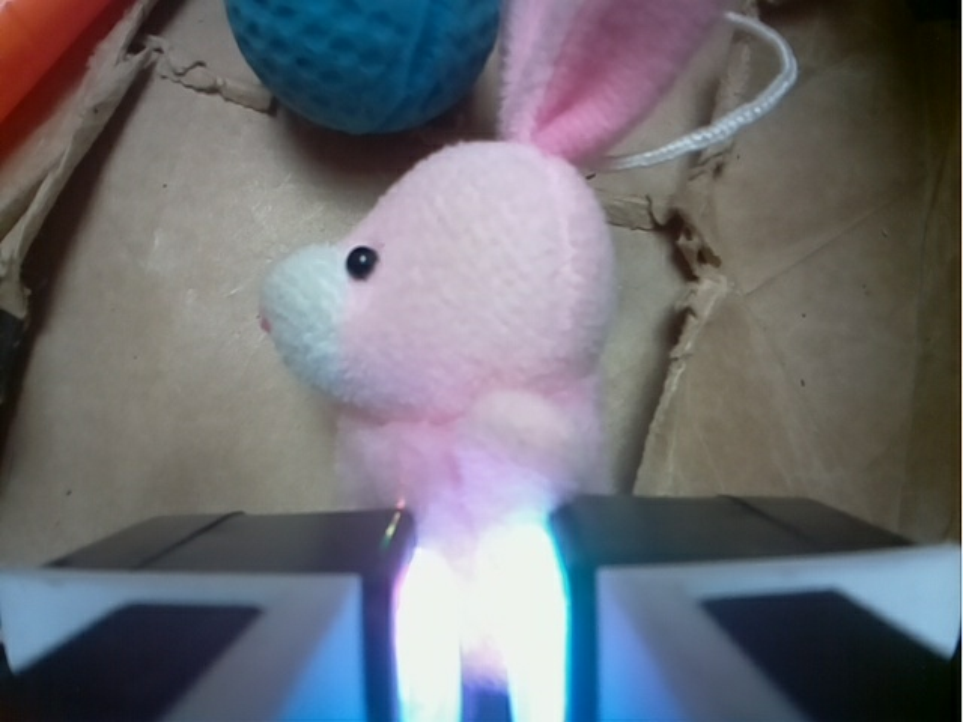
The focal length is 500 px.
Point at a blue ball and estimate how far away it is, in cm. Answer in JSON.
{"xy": [358, 66], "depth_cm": 6.2}
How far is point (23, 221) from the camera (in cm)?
6.9
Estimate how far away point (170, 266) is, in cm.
8.1
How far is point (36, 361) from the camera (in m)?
0.077
